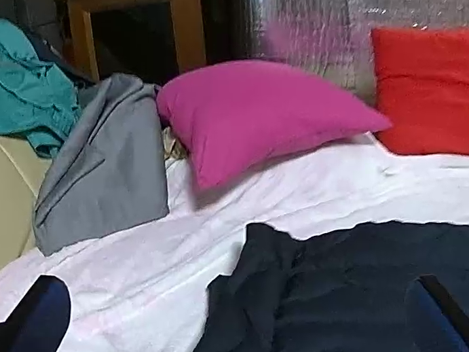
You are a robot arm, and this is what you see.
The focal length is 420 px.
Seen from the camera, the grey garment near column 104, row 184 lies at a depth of 30.0 inches.
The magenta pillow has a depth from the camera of 29.3 inches.
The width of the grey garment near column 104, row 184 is 9.0 inches.
